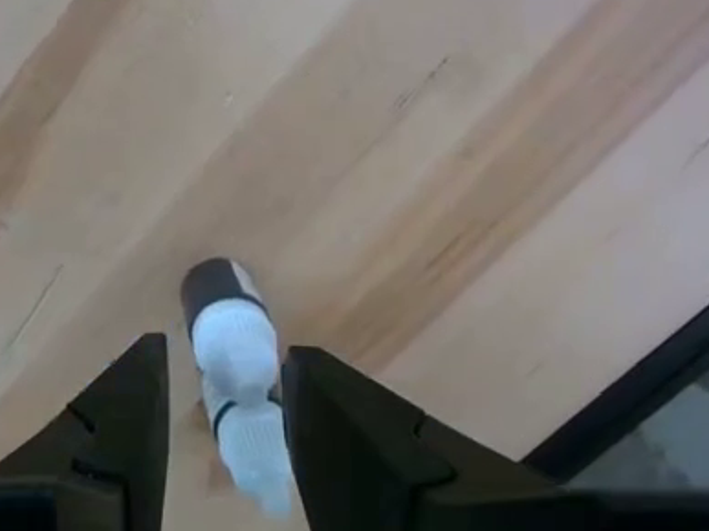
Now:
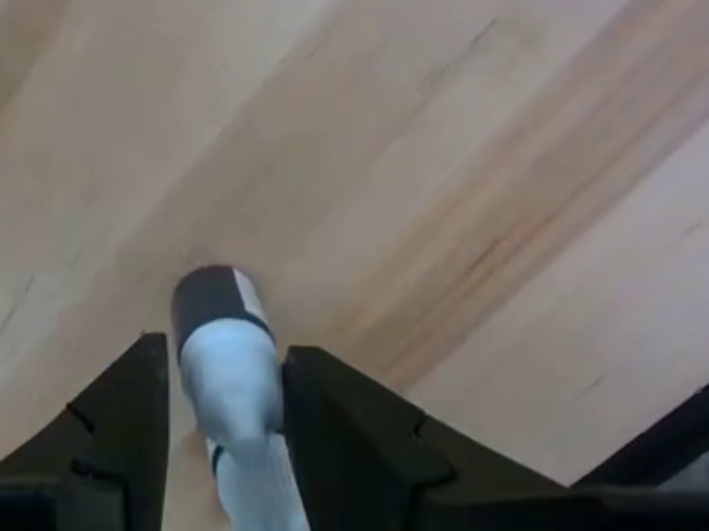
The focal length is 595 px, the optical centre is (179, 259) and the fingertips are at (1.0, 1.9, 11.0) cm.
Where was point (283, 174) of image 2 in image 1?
[274, 182]
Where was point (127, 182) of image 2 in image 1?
[143, 188]
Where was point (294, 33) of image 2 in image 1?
[283, 67]
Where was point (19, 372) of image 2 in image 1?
[46, 352]
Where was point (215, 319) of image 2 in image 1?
[219, 299]
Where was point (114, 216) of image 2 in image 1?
[132, 217]
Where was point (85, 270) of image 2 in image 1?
[106, 262]
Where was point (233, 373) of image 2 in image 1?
[235, 347]
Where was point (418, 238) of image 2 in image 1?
[389, 236]
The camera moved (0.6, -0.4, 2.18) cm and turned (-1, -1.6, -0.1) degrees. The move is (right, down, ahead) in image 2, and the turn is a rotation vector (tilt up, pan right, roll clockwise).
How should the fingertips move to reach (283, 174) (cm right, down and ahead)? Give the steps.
Same point in image 1: (274, 182)
Lens distortion: small
With the camera's turn undone = (274, 182) rotated by (1, 1.6, 0.1) degrees = (292, 171)
Disparity in x = 292 - 283 = 9 px, too small to triangulate
Depth: about 12.3 cm
Right of the camera = (x - centre x) * depth / focal length = (283 - 179) * 12.3 / 595 = 2.1 cm
Down from the camera = (y - centre y) * depth / focal length = (174 - 259) * 12.3 / 595 = -1.8 cm
Offset = (right, down, depth) - fingertips = (2.1, -1.8, 12.3) - (1.0, 1.9, 11.0) = (1.1, -3.7, 1.3) cm
Between the fingers? no
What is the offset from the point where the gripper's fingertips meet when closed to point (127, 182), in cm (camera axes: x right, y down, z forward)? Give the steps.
Same point in image 1: (143, 188)
Lens distortion: small
With the camera's turn undone = (143, 188) rotated by (1, 1.6, 0.1) degrees = (160, 177)
Disparity in x = 160 - 127 = 33 px
Pixels from centre = 160 - 179 = -19 px
Depth = (focal length * move right - pixels from centre * move ahead) / disparity = (595 * 0.6 - (-19) * 2.18) / 33 = (357 - (-41.42)) / 33 = 398.42 / 33 = 12.1 cm
Right of the camera = (x - centre x) * depth / focal length = (127 - 179) * 12.1 / 595 = -1.1 cm
Down from the camera = (y - centre y) * depth / focal length = (182 - 259) * 12.1 / 595 = -1.6 cm
Offset = (right, down, depth) - fingertips = (-1.1, -1.6, 12.1) - (1.0, 1.9, 11.0) = (-2.1, -3.5, 1.1) cm
Between the fingers? no
